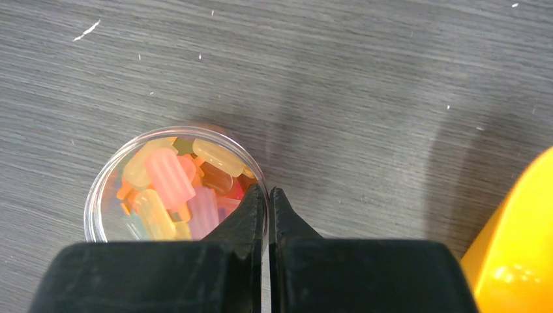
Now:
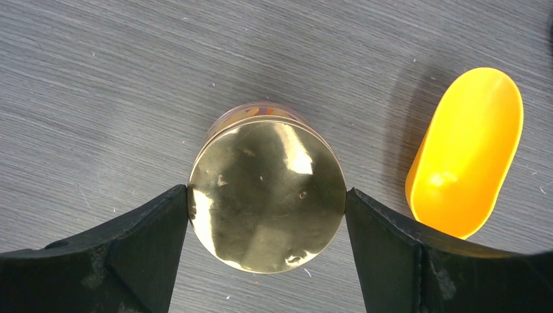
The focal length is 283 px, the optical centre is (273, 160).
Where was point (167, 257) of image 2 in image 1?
on the gripper
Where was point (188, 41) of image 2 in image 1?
[159, 117]
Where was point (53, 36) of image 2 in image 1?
[36, 128]
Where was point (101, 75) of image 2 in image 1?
[83, 162]
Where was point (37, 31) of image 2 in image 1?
[23, 125]
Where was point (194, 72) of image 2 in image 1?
hidden
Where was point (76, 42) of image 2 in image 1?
[57, 131]
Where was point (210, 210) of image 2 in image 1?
out of view
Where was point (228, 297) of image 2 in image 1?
out of view
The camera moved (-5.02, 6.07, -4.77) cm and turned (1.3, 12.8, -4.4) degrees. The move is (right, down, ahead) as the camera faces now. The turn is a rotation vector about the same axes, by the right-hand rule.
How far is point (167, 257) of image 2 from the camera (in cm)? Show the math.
Match in image 1: it moves with the camera, so can't triangulate
Depth by eye ≈ 11.7 cm
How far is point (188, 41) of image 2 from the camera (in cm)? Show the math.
Match in image 1: (159, 117)
Lens distortion: small
Without the rotation = (159, 117) rotated by (-1.3, -12.8, 4.4) degrees = (82, 106)
Disparity in x = 82 - 188 = -106 px
Pixels from centre = 82 - 273 = -191 px
Depth = (focal length × move right - pixels from centre × move ahead) / disparity = (283 × (-5.02) - (-191) × (-4.77)) / (-106) = (-1420.66 - 911.07) / (-106) = -2331.73 / (-106) = 22.0 cm
